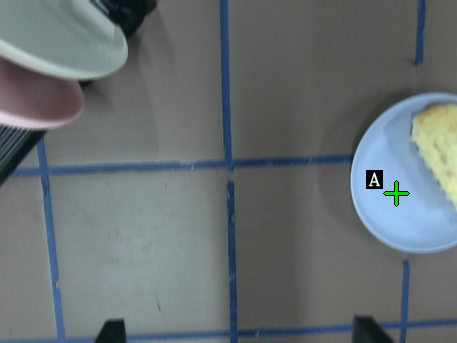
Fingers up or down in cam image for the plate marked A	up
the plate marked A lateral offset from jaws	0.235 m right
